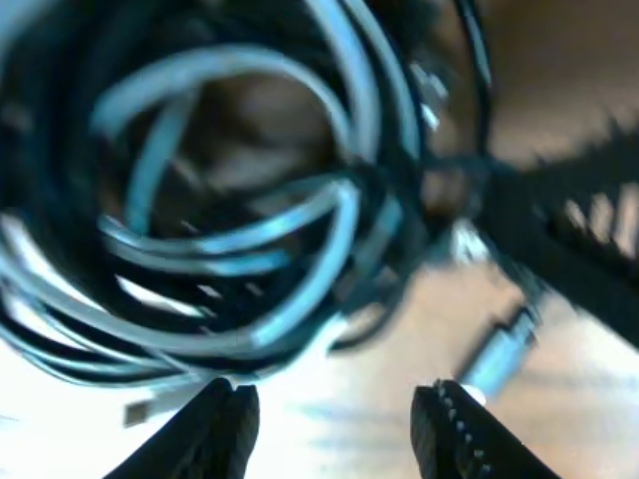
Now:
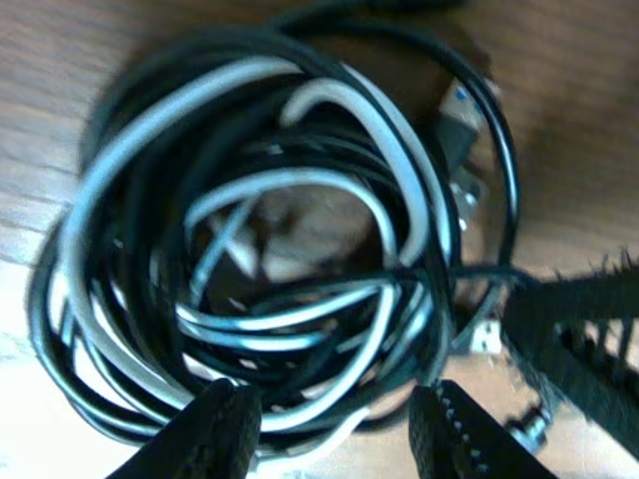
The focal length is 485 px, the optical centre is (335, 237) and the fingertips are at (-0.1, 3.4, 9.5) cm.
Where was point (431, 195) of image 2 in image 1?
[388, 75]
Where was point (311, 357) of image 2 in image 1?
[277, 281]
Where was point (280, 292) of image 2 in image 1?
[233, 205]
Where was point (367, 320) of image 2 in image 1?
[330, 229]
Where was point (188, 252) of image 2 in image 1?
[117, 169]
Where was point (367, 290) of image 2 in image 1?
[326, 193]
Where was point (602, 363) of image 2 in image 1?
[591, 249]
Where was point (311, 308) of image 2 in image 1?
[271, 222]
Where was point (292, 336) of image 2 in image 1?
[253, 256]
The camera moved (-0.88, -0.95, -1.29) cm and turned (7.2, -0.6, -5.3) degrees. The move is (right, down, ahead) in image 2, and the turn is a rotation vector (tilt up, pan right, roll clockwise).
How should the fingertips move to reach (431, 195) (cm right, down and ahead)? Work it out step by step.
In image 1: (388, 75)
Lens distortion: small
Without the rotation = (388, 75) rotated by (-7.2, 0.6, 5.3) degrees = (403, 146)
Parallax in y = 146 − 195 = -49 px
Pixels from centre = 146 − 237 = -91 px
Depth = (focal length × move down − pixels from centre × move ahead) ÷ parallax = (485 × (-0.95) − (-91) × (-1.29)) ÷ (-49) = (-460.75 − 117.39) ÷ (-49) = -578.14 ÷ (-49) = 11.8 cm
Right of the camera = (x − centre x) × depth ÷ focal length = (431 − 335) × 11.8 ÷ 485 = 2.3 cm
Down from the camera = (y − centre y) × depth ÷ focal length = (195 − 237) × 11.8 ÷ 485 = -1.0 cm
Offset = (right, down, depth) − fingertips = (2.3, -1.0, 11.8) − (-0.1, 3.4, 9.5) = (2.4, -4.4, 2.3) cm
Between the fingers? no
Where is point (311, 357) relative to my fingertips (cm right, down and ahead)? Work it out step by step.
In image 1: (277, 281)
Lens distortion: small
Without the rotation = (277, 281) rotated by (-7.2, 0.6, 5.3) degrees = (274, 338)
Parallax in x = 274 − 311 = -37 px
Pixels from centre = 274 − 335 = -61 px
Depth = (focal length × move right − pixels from centre × move ahead) ÷ parallax = (485 × (-0.88) − (-61) × (-1.29)) ÷ (-37) = (-426.8 − 78.69) ÷ (-37) = -505.49 ÷ (-37) = 13.7 cm
Right of the camera = (x − centre x) × depth ÷ focal length = (311 − 335) × 13.7 ÷ 485 = -0.7 cm
Down from the camera = (y − centre y) × depth ÷ focal length = (357 − 237) × 13.7 ÷ 485 = 3.4 cm
Offset = (right, down, depth) − fingertips = (-0.7, 3.4, 13.7) − (-0.1, 3.4, 9.5) = (-0.6, 0.0, 4.2) cm
Between the fingers? no
